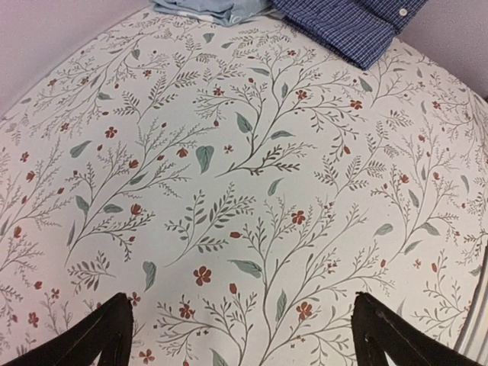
Query: Need to move the gripper toward the light-blue garment at (x=227, y=13) — which way sideways should it go?
a. left b. right
Result: a. left
Query: In the photo, do the fingertips sit to the right or to the left of the dark blue checked shirt at (x=356, y=28)?
a. right b. left
Result: b. left
Query: Which vertical direction in the image should the gripper move in to avoid contact with the dark blue checked shirt at (x=356, y=28)?
a. down b. up
Result: a. down
